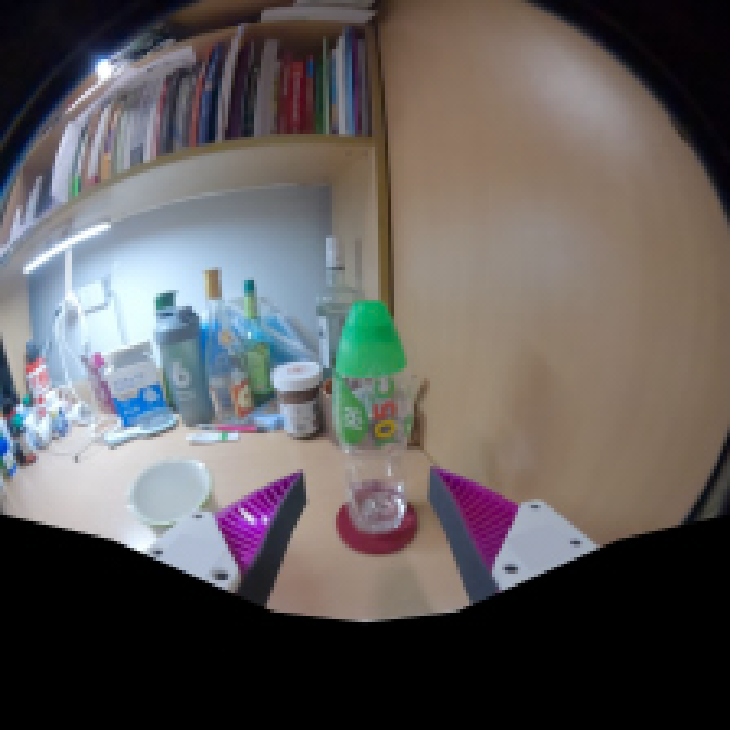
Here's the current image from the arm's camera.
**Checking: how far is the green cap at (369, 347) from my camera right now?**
Close to 19.6 cm.

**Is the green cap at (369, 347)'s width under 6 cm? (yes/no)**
Yes

